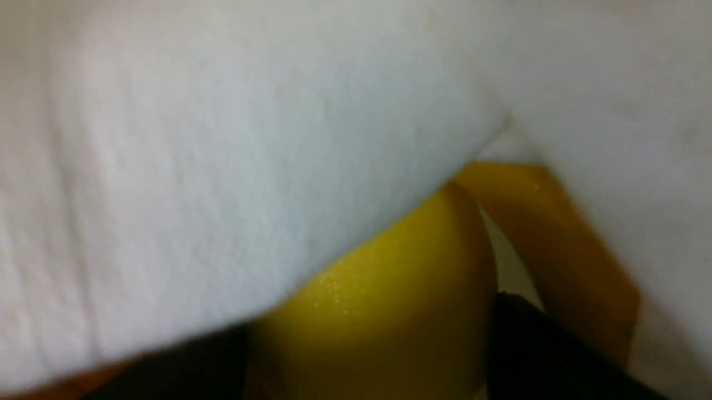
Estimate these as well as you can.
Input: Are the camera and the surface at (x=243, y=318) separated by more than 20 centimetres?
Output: No.
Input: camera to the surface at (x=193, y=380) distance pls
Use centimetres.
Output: 8.6 centimetres.
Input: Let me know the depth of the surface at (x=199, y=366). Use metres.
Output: 0.089 metres.
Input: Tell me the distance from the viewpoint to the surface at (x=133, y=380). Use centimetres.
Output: 7.9 centimetres.
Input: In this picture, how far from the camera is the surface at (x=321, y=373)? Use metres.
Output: 0.104 metres.
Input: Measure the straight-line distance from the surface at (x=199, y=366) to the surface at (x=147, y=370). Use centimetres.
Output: 0.9 centimetres.
